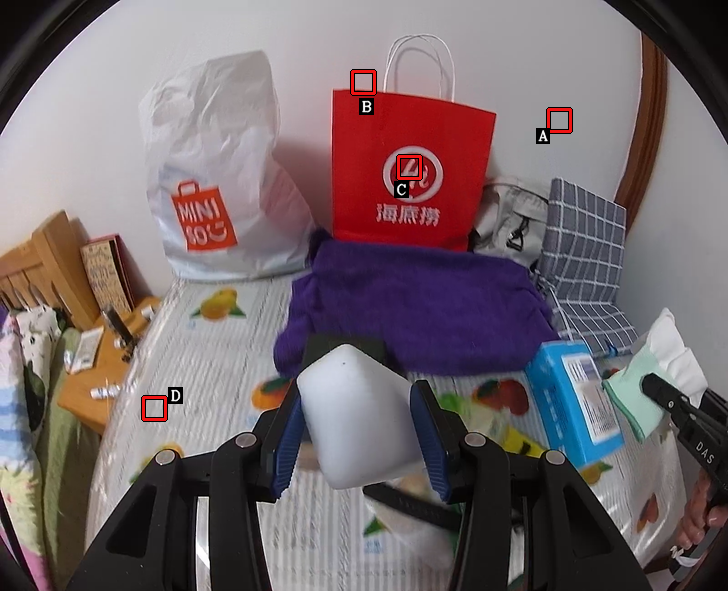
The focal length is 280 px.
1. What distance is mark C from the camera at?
Approximately 34.2 cm.
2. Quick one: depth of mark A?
Around 34.6 cm.
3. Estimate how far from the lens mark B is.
Close to 33.4 cm.
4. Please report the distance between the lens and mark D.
Close to 25.0 cm.
